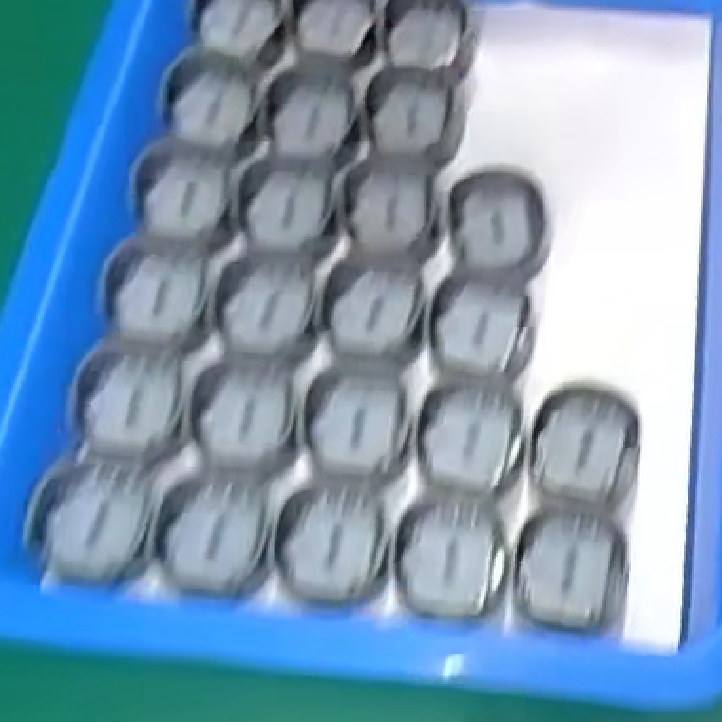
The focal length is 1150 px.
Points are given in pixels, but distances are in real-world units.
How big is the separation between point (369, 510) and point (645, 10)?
0.170 meters

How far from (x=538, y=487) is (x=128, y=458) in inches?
3.67

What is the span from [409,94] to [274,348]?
0.083m

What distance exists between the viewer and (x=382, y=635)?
23.5 centimetres

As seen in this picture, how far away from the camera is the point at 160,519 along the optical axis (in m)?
0.262

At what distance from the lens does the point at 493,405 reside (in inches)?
10.53

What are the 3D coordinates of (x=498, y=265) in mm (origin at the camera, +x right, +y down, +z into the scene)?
(34, -24, 288)

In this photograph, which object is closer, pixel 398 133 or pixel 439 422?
pixel 439 422

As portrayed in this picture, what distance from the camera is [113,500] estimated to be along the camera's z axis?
26.5cm

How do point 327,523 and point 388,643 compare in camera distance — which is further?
point 327,523

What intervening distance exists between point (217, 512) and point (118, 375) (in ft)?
0.141

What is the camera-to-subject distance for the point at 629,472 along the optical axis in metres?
0.255

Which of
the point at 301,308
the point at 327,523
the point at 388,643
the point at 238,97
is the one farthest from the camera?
the point at 238,97

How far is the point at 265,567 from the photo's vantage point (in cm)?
25.5

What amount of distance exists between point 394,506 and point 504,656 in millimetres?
46

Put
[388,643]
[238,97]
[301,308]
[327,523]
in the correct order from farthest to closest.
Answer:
1. [238,97]
2. [301,308]
3. [327,523]
4. [388,643]

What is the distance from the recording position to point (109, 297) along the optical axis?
11.43 inches

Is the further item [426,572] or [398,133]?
[398,133]

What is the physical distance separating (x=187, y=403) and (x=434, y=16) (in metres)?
0.132

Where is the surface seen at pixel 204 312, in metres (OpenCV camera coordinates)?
(-0.037, -0.011, 0.290)

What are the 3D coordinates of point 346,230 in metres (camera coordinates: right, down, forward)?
(-0.003, -0.033, 0.299)

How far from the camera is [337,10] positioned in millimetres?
335

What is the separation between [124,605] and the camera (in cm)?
24.6
